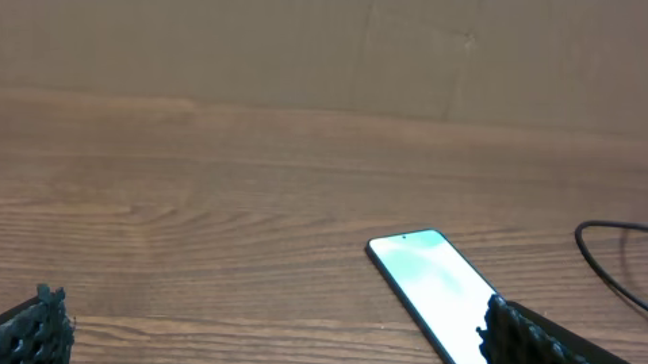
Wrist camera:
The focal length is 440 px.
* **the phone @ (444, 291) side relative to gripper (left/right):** right
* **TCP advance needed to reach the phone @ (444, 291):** 18.6 centimetres
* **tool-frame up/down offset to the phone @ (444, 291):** 16.2 centimetres down
